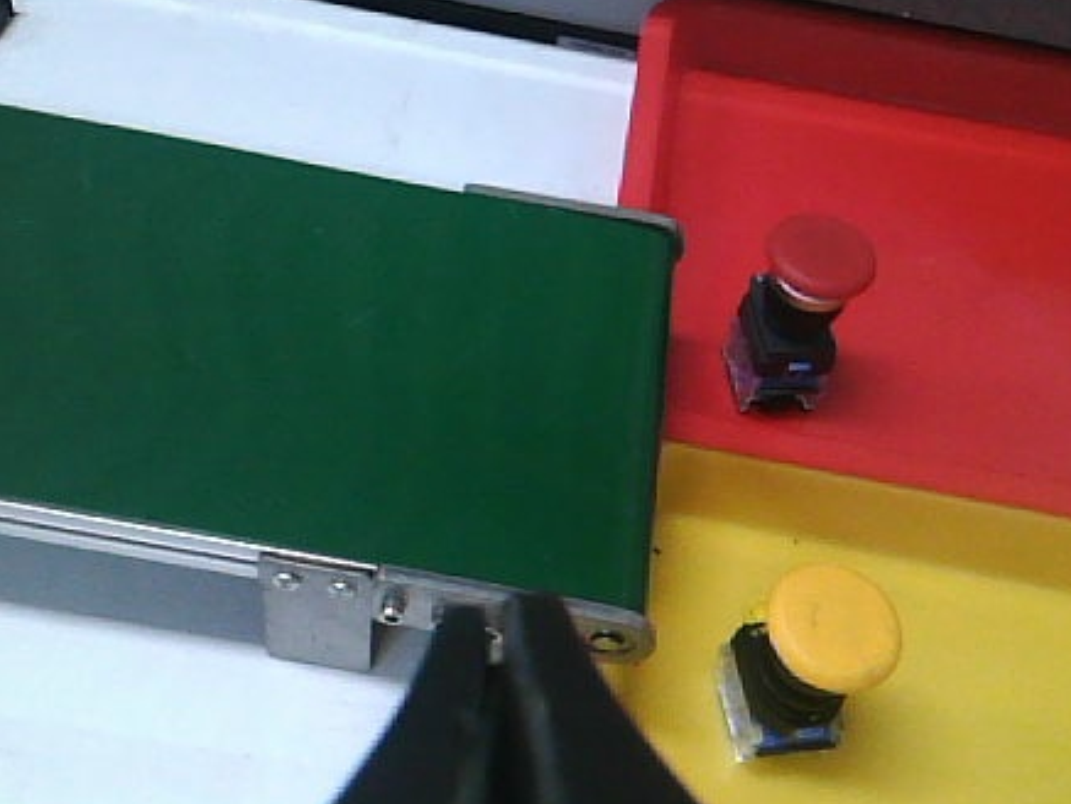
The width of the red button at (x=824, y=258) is 3.5 cm.
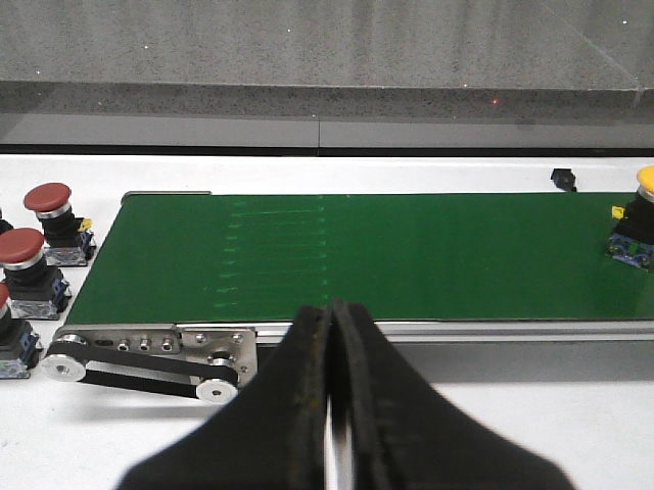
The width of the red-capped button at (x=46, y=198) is 3.7 cm.
